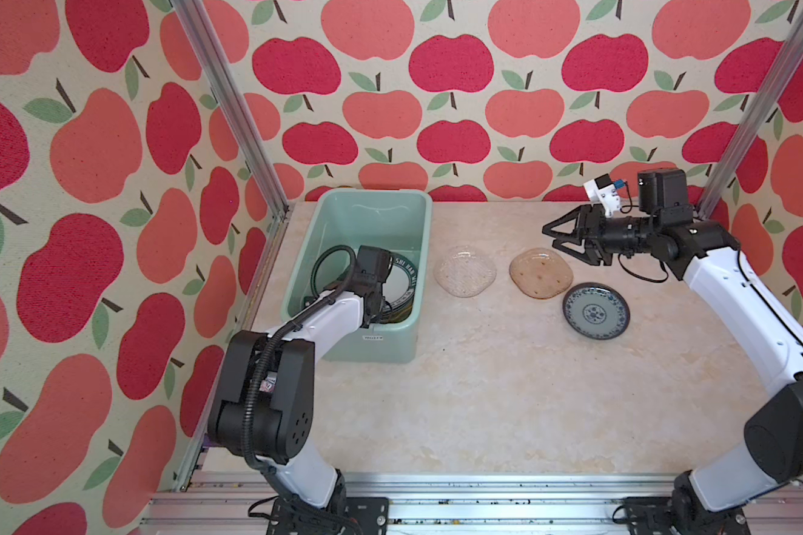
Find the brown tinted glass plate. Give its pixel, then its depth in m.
(543, 273), 1.094 m
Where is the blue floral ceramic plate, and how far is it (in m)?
(596, 310), 1.022 m
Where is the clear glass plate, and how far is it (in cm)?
(464, 272), 109.6 cm
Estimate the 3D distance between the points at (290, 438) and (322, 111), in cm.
79.7
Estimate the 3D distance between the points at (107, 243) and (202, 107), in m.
0.38
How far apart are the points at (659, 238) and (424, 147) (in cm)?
68.9
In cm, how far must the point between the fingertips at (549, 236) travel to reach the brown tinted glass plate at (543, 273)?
33.7
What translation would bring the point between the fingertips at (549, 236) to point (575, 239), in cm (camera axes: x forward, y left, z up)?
-7.9, -2.7, -0.6
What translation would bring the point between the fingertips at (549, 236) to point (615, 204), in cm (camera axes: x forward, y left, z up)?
-3.2, -10.4, 5.3
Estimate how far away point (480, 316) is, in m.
1.02
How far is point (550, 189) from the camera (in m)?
1.24
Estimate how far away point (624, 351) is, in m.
0.96
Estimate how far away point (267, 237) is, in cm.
123.1
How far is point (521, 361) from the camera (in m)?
0.95
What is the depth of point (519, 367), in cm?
93.9
